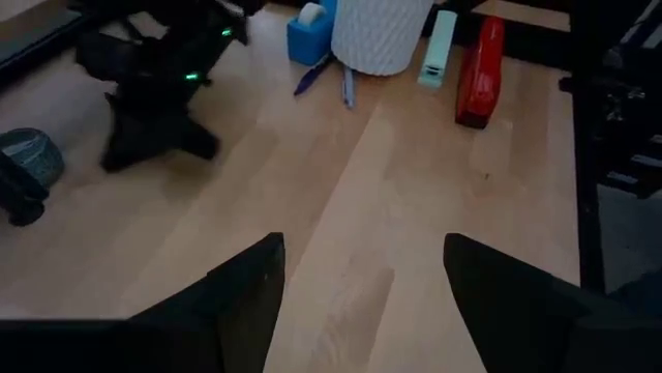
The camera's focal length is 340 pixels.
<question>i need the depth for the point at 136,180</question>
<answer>~0.370 m.</answer>
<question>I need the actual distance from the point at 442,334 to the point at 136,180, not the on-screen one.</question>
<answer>~0.352 m.</answer>
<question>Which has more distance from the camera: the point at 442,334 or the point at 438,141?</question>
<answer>The point at 438,141.</answer>
